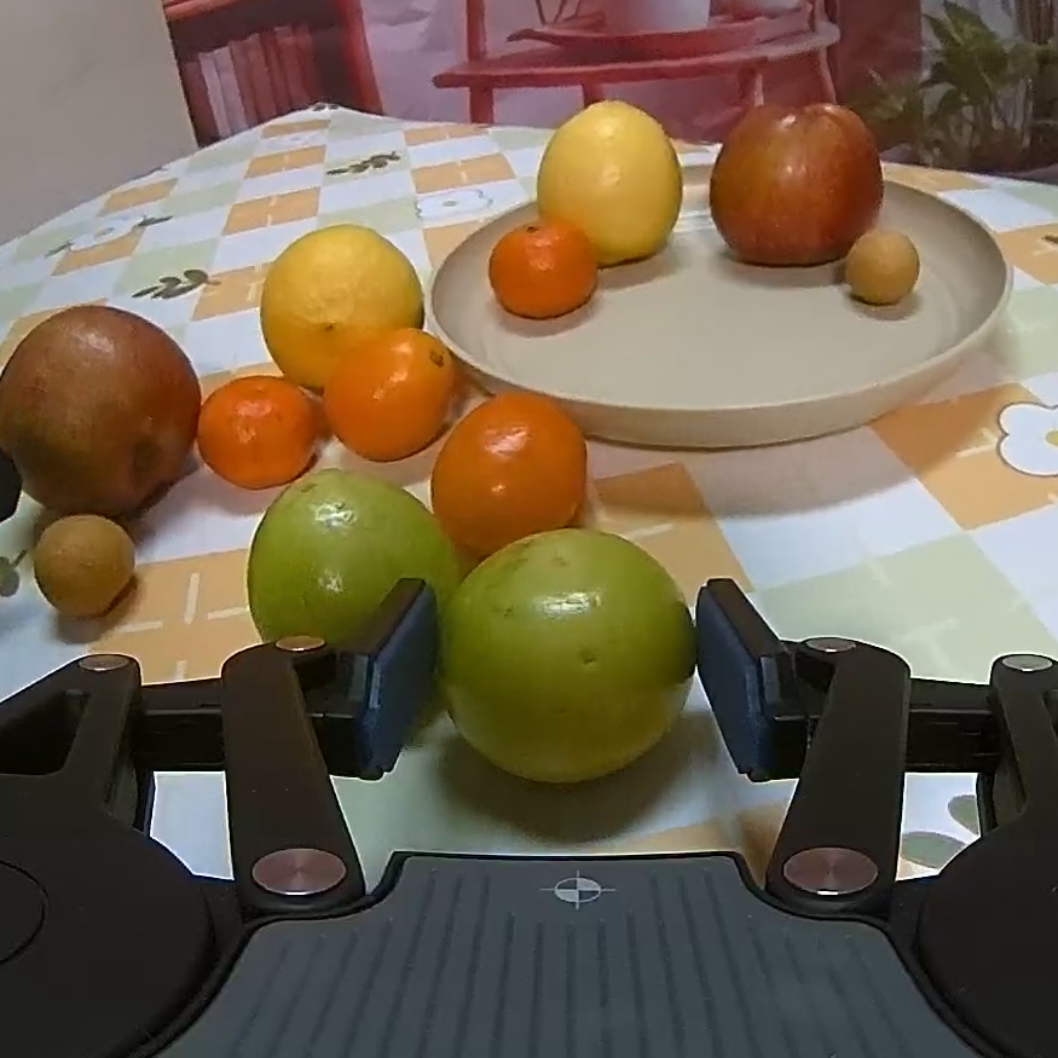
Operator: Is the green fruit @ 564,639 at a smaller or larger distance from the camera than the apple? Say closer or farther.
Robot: closer
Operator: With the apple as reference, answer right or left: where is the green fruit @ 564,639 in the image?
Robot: left
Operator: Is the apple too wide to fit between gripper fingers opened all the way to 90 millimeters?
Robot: no
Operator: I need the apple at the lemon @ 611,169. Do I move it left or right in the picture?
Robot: left
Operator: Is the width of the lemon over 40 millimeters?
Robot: yes
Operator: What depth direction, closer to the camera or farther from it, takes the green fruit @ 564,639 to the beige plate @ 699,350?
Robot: farther
